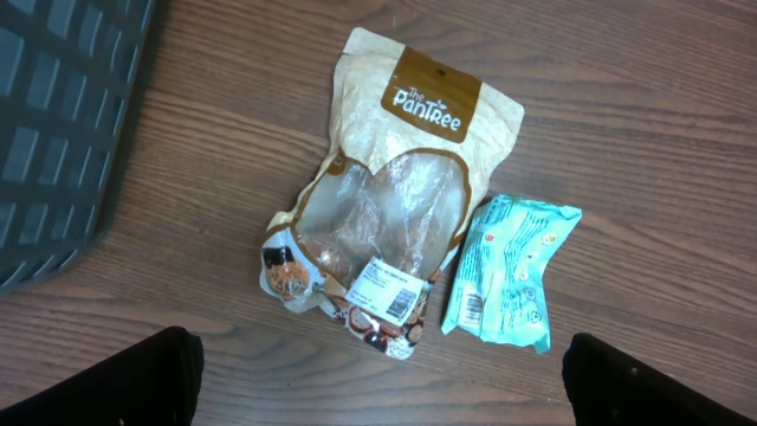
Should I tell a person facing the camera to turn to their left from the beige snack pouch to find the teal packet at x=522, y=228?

yes

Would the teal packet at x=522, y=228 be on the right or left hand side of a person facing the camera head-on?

left

